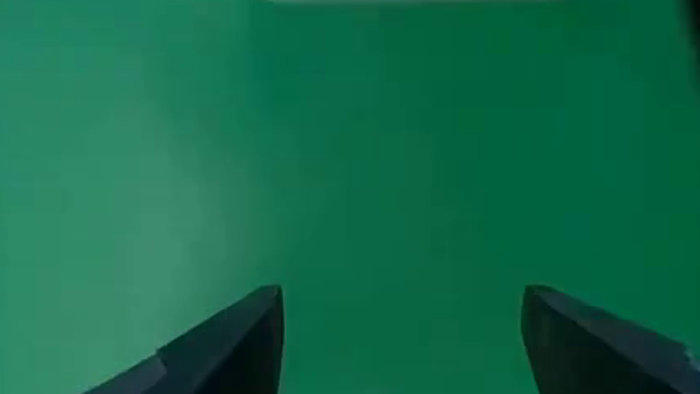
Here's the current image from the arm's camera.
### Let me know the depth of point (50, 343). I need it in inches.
8.7 in or so.

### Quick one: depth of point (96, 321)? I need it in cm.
22.6 cm from the camera.

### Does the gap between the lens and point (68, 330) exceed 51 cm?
no

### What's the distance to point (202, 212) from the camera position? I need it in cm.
It's about 24.2 cm away.

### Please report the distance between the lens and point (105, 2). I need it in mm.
I'd estimate 256 mm.

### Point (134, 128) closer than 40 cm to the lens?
yes

